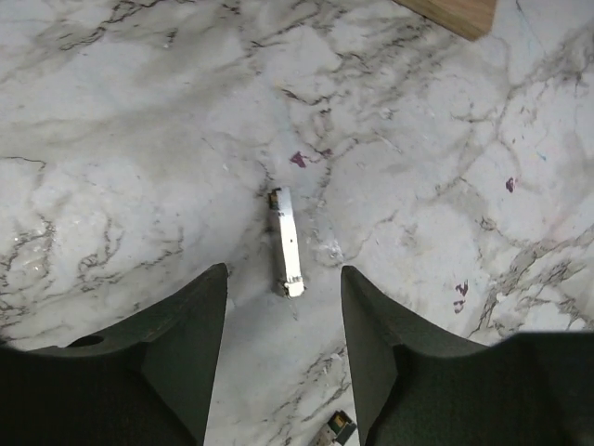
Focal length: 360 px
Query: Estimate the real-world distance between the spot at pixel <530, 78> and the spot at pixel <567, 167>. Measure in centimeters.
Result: 7.1cm
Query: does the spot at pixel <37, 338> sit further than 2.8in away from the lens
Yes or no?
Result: Yes
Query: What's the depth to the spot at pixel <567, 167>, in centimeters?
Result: 26.4cm
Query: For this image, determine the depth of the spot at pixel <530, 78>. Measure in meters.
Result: 0.250m
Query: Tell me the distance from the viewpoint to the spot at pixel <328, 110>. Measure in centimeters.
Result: 20.1cm
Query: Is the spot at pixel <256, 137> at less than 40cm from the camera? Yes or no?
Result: Yes
